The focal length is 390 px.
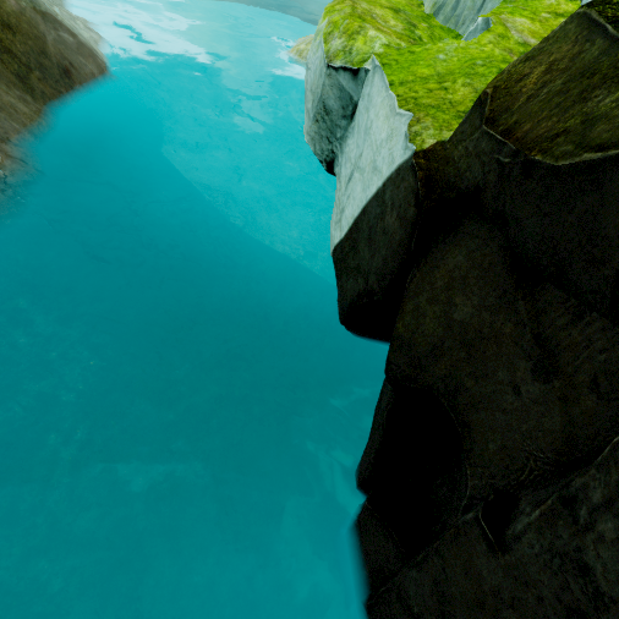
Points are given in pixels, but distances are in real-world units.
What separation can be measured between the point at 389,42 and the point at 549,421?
146 inches

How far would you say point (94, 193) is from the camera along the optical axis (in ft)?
19.3

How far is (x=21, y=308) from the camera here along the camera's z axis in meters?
4.56

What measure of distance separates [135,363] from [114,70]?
21.3 feet

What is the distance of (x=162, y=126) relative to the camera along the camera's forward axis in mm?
7896

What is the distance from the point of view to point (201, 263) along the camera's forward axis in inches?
226

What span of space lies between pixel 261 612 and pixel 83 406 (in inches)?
102

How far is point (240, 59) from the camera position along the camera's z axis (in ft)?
33.3

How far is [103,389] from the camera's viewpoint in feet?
13.7

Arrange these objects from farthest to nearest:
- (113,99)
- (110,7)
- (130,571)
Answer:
(110,7) > (113,99) > (130,571)

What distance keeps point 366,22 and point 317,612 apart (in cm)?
556

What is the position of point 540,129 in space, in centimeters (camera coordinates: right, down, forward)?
(113, -87, 189)

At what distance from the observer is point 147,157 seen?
7124 mm

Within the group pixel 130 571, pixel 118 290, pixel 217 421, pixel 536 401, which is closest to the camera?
pixel 536 401

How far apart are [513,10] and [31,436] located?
6.27 meters

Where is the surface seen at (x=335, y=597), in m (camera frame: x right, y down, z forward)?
(0.24, 2.60, 3.38)

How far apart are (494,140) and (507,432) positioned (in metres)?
1.56

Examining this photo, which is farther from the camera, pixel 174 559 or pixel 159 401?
pixel 159 401

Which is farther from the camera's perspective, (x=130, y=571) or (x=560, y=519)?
(x=130, y=571)

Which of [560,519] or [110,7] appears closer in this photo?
[560,519]

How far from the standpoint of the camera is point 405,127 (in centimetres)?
294

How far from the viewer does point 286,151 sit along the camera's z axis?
824 cm

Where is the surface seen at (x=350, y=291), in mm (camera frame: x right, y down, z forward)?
(434, -171, 4028)
